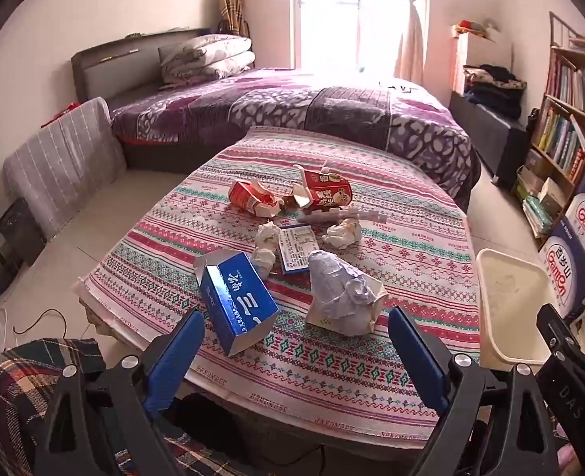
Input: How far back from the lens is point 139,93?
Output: About 133.9 centimeters.
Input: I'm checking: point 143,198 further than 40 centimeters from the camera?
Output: Yes
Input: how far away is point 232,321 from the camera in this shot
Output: Point 232,321 sits about 23.9 centimeters away.
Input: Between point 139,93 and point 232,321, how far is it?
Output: 195.8 centimeters or so.
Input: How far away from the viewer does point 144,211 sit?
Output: 89.6 centimeters from the camera.
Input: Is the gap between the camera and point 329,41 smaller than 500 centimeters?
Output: Yes
